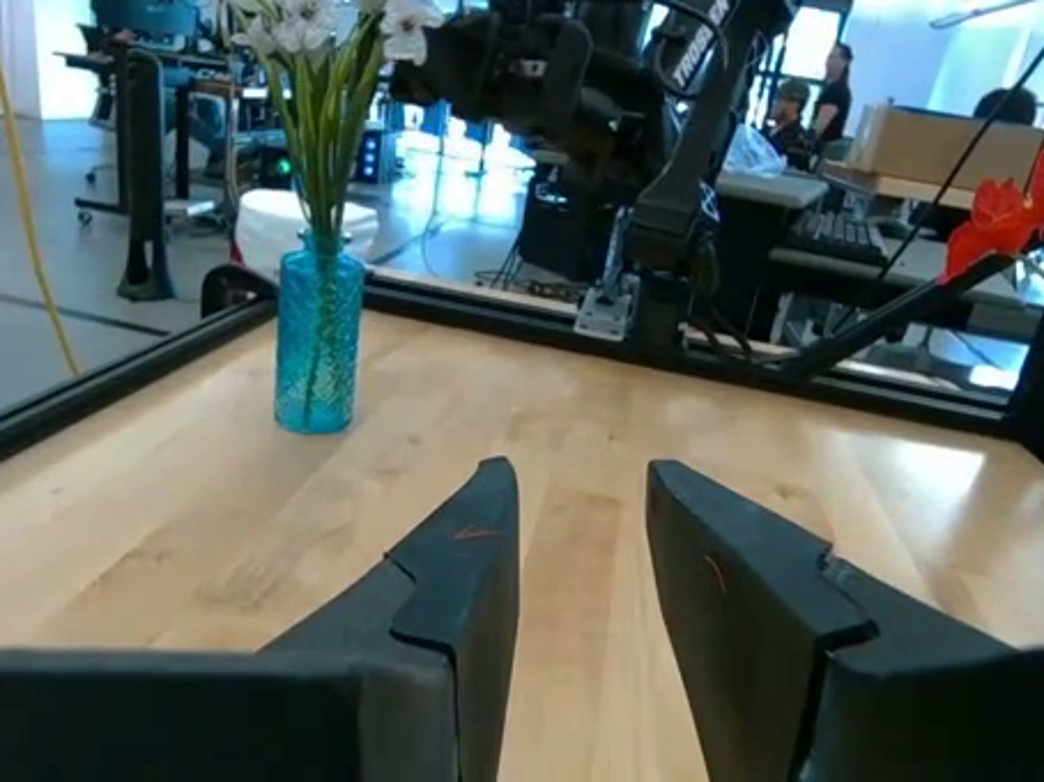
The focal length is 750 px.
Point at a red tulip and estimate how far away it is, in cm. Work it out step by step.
Pixel: (1008, 219)
Edge pixels: (982, 185), (1019, 252)
Apparent size = sqrt((1019 - 982)^2 + (252 - 185)^2) = 77 px
Real size: about 2.2 cm
Distance = focal length * real size / apparent size = 750 * 2.2 / 77 = 21.4 cm
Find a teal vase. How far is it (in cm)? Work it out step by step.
Pixel: (318, 318)
Edge pixels: (313, 434), (324, 252)
Apparent size = sqrt((324 - 313)^2 + (434 - 252)^2) = 182 px
Real size: about 12.6 cm
Distance = focal length * real size / apparent size = 750 * 12.6 / 182 = 51.9 cm
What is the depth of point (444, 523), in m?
0.08
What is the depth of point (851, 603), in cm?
6.4
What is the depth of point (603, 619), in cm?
37.6
